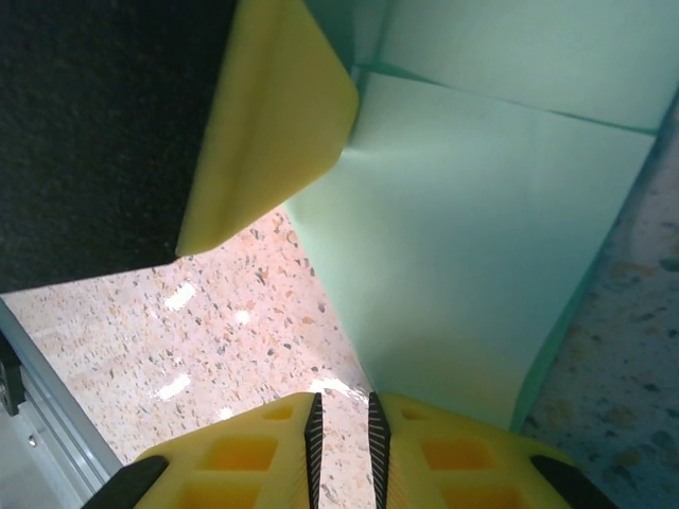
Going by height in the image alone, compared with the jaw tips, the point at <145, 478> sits lower.
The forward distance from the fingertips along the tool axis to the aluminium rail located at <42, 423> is 15.6 centimeters.
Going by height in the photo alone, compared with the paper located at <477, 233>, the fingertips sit lower.
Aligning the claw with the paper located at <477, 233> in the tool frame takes 2.2 centimeters to the right and 4.4 centimeters up.
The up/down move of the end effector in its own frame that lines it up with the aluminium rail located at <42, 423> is 18.0 centimeters down.
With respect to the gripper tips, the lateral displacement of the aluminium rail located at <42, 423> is 23.0 centimeters to the left.
